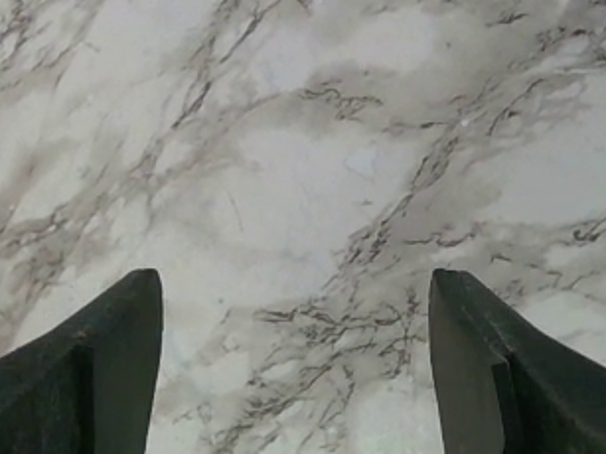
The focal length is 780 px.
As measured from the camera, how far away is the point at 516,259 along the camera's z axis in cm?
30.0

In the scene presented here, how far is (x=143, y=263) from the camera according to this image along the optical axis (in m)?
0.39

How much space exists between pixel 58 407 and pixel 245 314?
268mm

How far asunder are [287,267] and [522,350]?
0.837 ft

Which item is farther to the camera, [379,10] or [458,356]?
[379,10]

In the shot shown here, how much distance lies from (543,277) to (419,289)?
51mm

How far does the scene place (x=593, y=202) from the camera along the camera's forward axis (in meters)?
0.29

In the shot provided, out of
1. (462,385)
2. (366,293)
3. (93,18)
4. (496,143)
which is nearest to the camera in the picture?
(462,385)

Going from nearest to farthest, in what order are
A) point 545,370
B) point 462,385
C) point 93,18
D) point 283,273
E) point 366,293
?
point 545,370 < point 462,385 < point 366,293 < point 283,273 < point 93,18

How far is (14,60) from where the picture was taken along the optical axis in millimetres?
462

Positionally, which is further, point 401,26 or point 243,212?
point 243,212

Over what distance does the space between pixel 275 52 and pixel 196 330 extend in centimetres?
13.7

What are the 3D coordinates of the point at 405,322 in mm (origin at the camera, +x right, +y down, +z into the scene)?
(42, 39, 320)

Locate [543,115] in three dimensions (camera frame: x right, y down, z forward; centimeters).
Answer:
(9.5, -4.4, 30.1)

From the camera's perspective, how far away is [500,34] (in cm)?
31.3

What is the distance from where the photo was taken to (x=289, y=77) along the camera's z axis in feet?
1.19

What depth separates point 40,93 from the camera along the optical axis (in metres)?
0.45

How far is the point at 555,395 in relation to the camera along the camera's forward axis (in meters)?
0.08

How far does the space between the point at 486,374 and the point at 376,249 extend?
23.2 cm

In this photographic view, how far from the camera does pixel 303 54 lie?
0.36 metres

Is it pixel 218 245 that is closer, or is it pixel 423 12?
pixel 423 12

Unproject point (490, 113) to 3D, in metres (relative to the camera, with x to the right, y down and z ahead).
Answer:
(0.076, -0.046, 0.311)

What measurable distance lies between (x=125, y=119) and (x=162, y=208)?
0.06m
